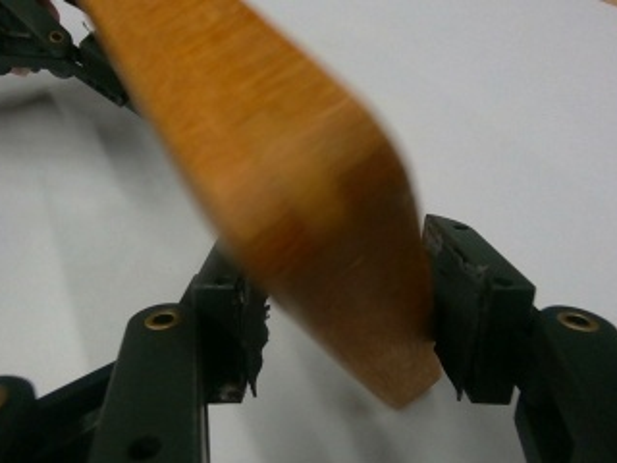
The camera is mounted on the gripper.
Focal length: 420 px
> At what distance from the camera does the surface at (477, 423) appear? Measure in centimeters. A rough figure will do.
approximately 13 centimeters
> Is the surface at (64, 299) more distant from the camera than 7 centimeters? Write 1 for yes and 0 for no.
1
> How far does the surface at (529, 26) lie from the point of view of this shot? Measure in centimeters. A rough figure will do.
approximately 29 centimeters
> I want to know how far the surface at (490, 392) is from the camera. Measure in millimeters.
approximately 77 millimeters
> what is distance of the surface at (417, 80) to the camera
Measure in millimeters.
approximately 256 millimeters
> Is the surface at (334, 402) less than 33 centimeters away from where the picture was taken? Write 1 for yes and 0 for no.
1
